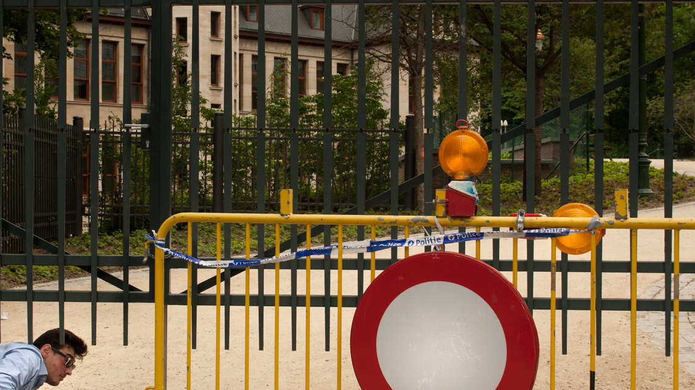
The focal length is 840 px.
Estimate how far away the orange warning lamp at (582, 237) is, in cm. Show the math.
Endpoints: (555, 238), (600, 238)
Physical size ≈ 23.3 cm
Size in pixels = 600 - 555 = 45 px
Depth = focal length · physical size / size in pixels = 840 · 23.3 / 45 = 434.9 cm
